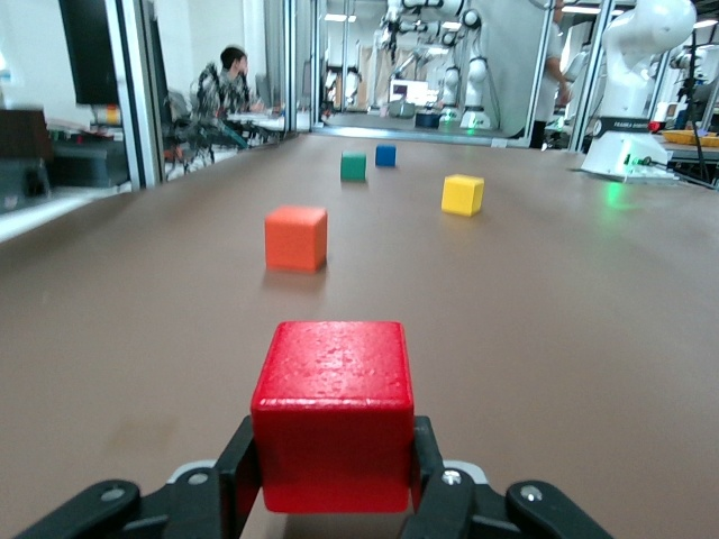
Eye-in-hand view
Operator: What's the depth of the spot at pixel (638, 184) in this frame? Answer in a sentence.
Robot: Along the camera's viewing axis, the spot at pixel (638, 184) is 107.9 cm out.
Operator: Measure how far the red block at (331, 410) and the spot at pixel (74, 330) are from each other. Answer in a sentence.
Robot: The real-world distance between the red block at (331, 410) and the spot at pixel (74, 330) is approximately 24.9 cm.
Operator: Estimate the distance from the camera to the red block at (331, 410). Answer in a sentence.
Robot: Measured from the camera, the red block at (331, 410) is 12.4 cm away.
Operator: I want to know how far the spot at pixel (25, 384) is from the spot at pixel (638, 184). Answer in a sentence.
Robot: The spot at pixel (25, 384) and the spot at pixel (638, 184) are 124.7 cm apart.
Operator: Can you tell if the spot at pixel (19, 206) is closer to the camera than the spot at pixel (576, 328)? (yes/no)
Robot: no
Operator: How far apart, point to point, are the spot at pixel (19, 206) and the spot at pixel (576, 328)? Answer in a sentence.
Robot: The distance from the spot at pixel (19, 206) to the spot at pixel (576, 328) is 66.8 cm.
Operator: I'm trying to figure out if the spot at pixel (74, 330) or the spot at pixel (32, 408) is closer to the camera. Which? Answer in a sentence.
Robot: Between the spot at pixel (74, 330) and the spot at pixel (32, 408), the one that comes first in depth is the spot at pixel (32, 408).
